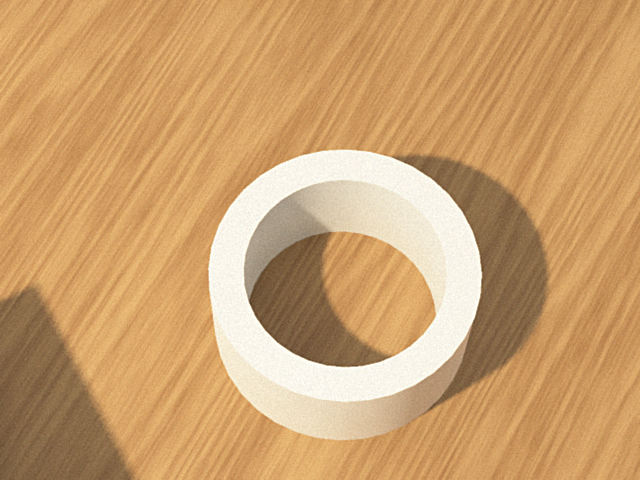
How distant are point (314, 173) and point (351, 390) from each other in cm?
8.8

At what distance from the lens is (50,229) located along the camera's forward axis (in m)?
0.645

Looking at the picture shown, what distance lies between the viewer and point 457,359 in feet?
1.954

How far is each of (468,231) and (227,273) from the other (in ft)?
0.303

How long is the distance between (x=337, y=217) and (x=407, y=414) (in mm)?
87

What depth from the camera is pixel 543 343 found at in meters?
0.628

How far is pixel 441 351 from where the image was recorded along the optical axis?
575 mm

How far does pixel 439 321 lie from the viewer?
579mm

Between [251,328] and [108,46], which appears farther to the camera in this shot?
[108,46]

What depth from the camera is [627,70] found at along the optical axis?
2.229 feet

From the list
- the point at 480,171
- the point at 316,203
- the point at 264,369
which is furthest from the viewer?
the point at 480,171

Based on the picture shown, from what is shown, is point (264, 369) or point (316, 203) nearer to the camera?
point (264, 369)

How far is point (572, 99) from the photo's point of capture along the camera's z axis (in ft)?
2.208

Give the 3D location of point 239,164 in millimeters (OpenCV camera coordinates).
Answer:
(-34, -32, 658)

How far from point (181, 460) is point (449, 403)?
4.20 inches

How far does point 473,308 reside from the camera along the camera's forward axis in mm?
582

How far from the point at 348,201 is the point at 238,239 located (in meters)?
0.053

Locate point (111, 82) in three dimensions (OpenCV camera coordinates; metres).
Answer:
(-0.089, -0.067, 0.673)

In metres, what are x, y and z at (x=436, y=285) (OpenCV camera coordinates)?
(0.046, 0.018, 0.621)

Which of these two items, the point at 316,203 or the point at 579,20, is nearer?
the point at 316,203

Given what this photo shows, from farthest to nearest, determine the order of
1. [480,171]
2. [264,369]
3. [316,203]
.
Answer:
[480,171]
[316,203]
[264,369]

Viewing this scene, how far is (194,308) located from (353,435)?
0.083 meters

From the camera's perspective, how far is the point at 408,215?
0.610 metres
